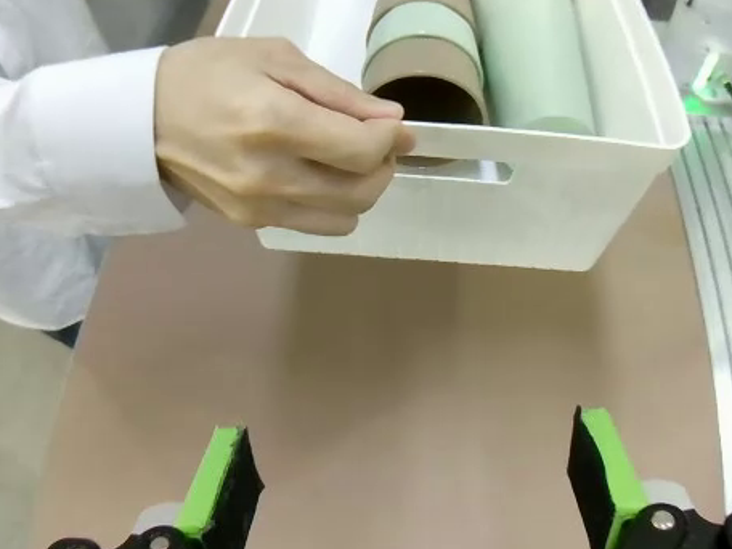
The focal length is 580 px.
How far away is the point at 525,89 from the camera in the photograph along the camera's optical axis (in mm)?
334

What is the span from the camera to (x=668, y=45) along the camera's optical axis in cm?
80.8

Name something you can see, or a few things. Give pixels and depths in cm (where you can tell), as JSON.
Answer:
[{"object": "mint band", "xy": [419, 21]}, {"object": "mint cup outermost", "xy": [533, 47], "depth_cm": 34.7}]

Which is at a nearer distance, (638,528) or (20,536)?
(638,528)

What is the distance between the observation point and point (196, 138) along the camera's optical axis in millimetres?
231

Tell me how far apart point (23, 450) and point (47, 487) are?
1.179 m

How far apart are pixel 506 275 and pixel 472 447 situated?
16.3cm

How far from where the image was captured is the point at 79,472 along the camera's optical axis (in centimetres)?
45.9

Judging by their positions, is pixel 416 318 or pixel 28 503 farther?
pixel 28 503

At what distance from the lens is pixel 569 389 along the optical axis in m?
0.463

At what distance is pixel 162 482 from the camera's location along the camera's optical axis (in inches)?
17.80

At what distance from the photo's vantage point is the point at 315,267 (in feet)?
1.796

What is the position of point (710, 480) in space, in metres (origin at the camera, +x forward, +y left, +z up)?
(0.405, -0.287, -0.173)

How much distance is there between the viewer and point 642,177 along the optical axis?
0.916ft

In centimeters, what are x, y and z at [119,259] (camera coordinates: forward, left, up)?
(57.6, 25.9, 1.5)

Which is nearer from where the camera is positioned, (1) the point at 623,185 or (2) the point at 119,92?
(2) the point at 119,92

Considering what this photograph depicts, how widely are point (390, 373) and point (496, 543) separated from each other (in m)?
0.167

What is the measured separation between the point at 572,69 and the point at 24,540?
161.2cm
